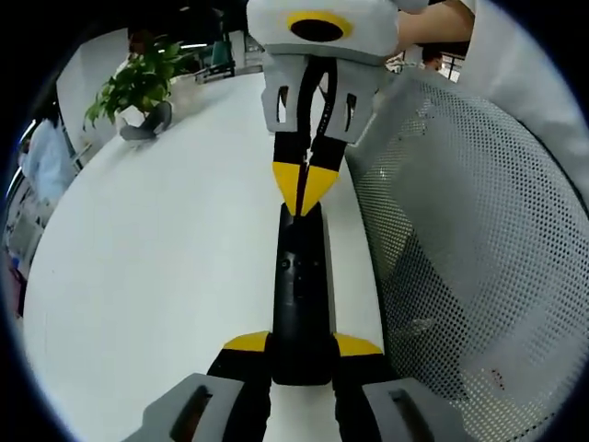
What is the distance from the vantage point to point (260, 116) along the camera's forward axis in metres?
0.36

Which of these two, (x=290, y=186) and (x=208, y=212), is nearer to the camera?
(x=290, y=186)

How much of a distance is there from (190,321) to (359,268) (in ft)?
0.50

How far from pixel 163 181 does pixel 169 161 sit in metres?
0.07

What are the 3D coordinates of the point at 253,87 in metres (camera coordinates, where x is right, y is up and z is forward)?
(-0.209, 0.615, 0.602)

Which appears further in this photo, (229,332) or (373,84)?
(229,332)

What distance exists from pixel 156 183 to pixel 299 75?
27.1 cm

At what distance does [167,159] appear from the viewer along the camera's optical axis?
0.28 meters

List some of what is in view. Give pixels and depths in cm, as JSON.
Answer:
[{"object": "white table", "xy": [156, 248], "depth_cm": 17.0}]

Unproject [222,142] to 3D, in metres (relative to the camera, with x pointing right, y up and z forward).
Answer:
(-0.146, 0.169, 0.294)

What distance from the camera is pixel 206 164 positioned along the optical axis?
255 mm

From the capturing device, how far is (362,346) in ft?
0.28

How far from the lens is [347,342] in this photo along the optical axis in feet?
0.30

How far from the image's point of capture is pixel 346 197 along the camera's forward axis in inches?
8.24

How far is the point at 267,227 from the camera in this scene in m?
0.18

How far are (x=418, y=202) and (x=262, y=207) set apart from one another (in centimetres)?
15.3

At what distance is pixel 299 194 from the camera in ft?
0.50
